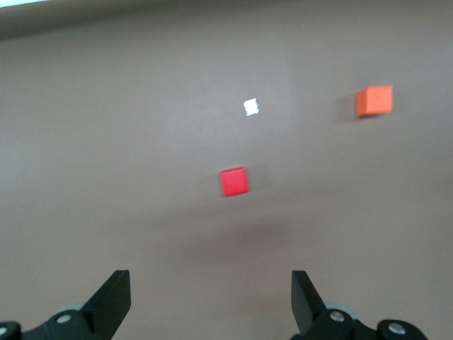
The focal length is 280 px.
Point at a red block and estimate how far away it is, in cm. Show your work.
Pixel: (233, 180)
Opposite edges: (221, 184), (248, 179)
Size in the image = sqrt((248 - 221)^2 + (184 - 179)^2) = 27 px
True size: about 5.3 cm
Depth = focal length * true size / size in the image = 280 * 5.3 / 27 = 55.0 cm
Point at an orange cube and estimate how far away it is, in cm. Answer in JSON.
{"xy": [374, 100], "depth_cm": 53.4}
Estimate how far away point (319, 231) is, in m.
0.608
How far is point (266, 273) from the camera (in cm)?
61.5
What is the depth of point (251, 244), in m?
0.609
